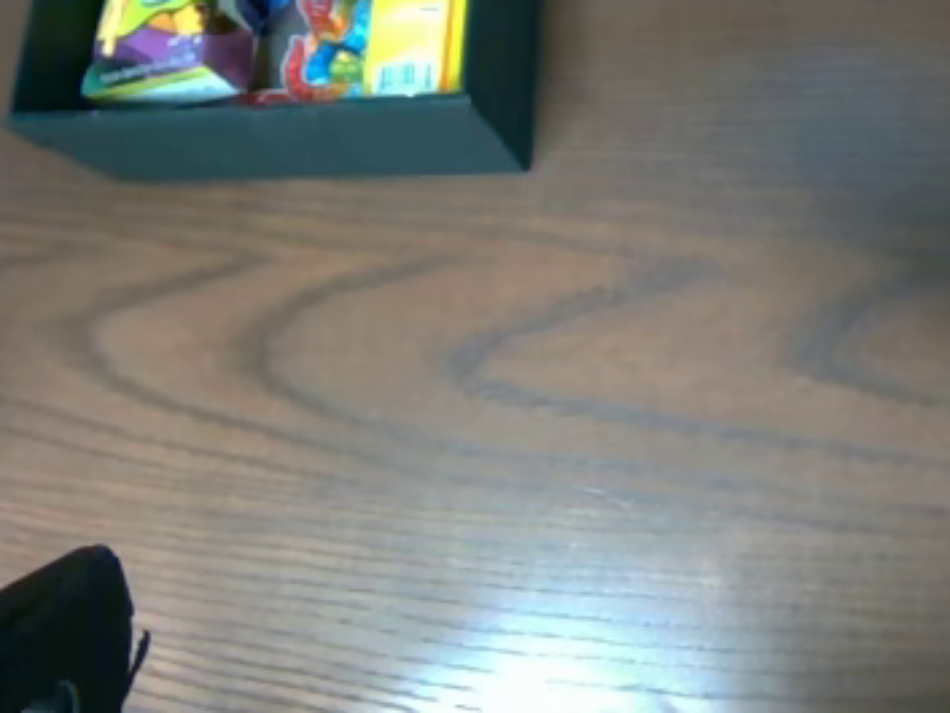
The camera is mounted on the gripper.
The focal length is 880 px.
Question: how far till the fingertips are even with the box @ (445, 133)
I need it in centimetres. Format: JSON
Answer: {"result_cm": 26.1}

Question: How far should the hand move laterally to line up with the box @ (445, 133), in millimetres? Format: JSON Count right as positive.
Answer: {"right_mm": -39}

